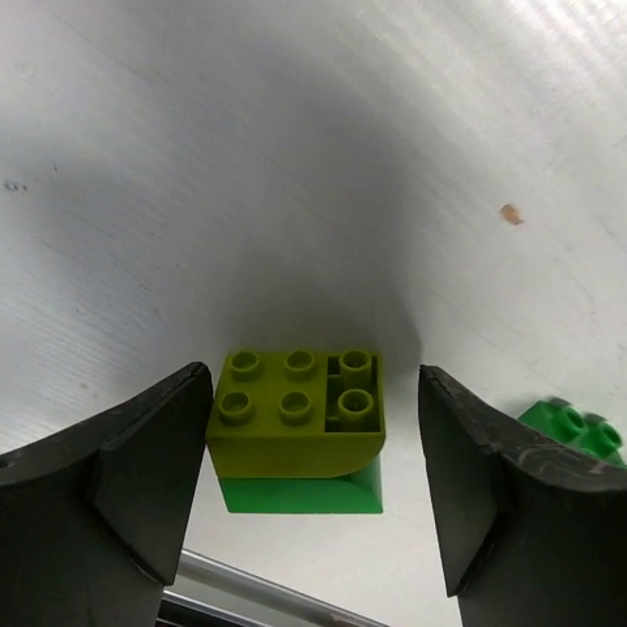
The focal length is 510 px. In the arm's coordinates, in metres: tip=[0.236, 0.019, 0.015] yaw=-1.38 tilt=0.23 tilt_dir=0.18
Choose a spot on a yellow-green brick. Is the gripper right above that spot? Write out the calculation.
Yellow-green brick: at (299, 414)
Spot straight below the gripper: (312, 376)
Gap right in the picture ≈ -0.003 m
Gap up in the picture ≈ 0.007 m, ignoring height (the point only appears below the landing spot because of the viewpoint)
Picture right, in the arm's axes = (cos(yaw), sin(yaw)) = (cos(-1.38), sin(-1.38)) = (0.190, -0.982)
Picture up, in the arm's axes = (-sin(yaw), cos(yaw)) = (0.982, 0.190)
Move = gap right × picture right + gap up × picture up = -0.003 × (0.190, -0.982) + 0.007 × (0.982, 0.190) = (0.006, 0.004) m
Target = tip + move = (0.236, 0.019) + (0.006, 0.004) = (0.242, 0.023) m
Distance to move = √(0.006² + 0.004²) = 0.007 m
Lined up (within 0.02 m)? 0.007 < 0.02, so yes
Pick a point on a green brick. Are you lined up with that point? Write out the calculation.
Green brick: at (302, 494)
Spot straight below the gripper: (312, 376)
Gap right in the picture ≈ -0.003 m
Gap up in the picture ≈ -0.026 m
Picture right, in the arm's axes = (cos(yaw), sin(yaw)) = (cos(-1.38), sin(-1.38)) = (0.190, -0.982)
Picture up, in the arm's axes = (-sin(yaw), cos(yaw)) = (0.982, 0.190)
Move = gap right × picture right + gap up × picture up = -0.003 × (0.190, -0.982) + (-0.026) × (0.982, 0.190) = (-0.026, -0.002) m
Target = tip + move = (0.236, 0.019) + (-0.026, -0.002) = (0.210, 0.017) m
Distance to move = √((-0.026)² + (-0.002)²) = 0.026 m
Lined up (within 0.02 m)? 0.026 ≥ 0.02, so no
